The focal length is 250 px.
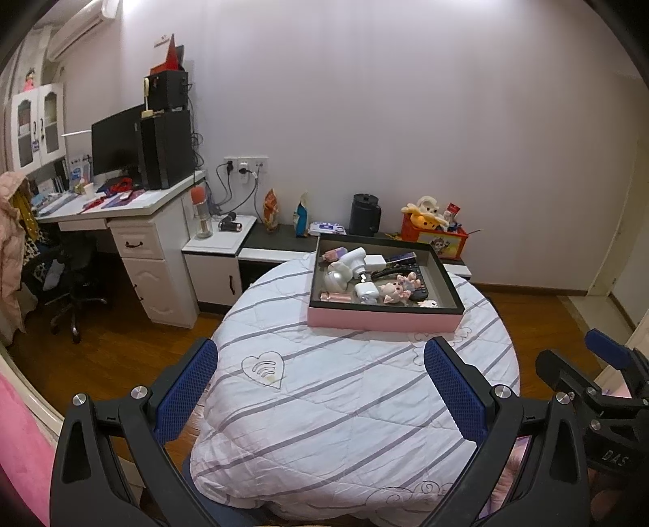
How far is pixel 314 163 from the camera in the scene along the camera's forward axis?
1236 mm

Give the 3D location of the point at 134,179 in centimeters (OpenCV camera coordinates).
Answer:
(-104.0, -49.4, 107.1)

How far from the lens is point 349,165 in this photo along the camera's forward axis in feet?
4.04

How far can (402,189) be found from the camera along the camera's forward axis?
4.205 ft

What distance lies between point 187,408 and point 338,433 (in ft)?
0.87

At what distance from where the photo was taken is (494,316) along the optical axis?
0.45 m

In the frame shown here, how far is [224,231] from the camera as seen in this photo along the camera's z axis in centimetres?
124.4

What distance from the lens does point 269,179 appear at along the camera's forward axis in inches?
50.93

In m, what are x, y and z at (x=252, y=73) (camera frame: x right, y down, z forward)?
(-0.332, -0.976, 0.953)

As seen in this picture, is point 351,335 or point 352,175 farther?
point 352,175

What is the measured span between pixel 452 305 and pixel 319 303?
10.41 inches

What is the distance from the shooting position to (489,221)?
4.381 ft

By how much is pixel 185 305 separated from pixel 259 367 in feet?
3.45

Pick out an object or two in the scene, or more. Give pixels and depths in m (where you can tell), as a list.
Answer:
- white desk [154,227]: 0.875 m
- monitor [116,144]

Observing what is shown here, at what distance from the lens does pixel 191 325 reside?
4.107 feet

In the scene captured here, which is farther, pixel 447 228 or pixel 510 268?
pixel 510 268

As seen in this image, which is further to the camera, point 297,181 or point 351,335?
point 297,181

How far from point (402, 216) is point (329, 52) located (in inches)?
39.19
